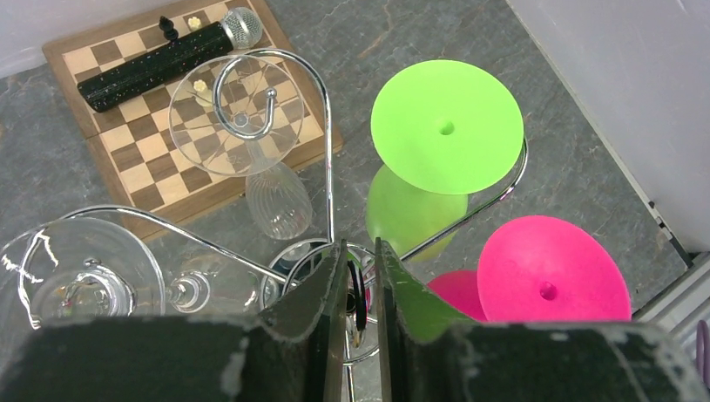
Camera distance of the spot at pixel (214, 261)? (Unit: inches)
Around 18.9 inches.

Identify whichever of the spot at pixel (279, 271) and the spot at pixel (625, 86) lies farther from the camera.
The spot at pixel (625, 86), I'd say.

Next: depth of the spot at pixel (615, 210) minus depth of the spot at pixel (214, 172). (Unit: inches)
by 3.6 inches

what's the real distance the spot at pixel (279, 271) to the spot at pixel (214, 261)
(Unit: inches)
~3.2 inches

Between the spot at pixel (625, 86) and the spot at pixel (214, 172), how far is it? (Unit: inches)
The distance is about 24.7 inches.

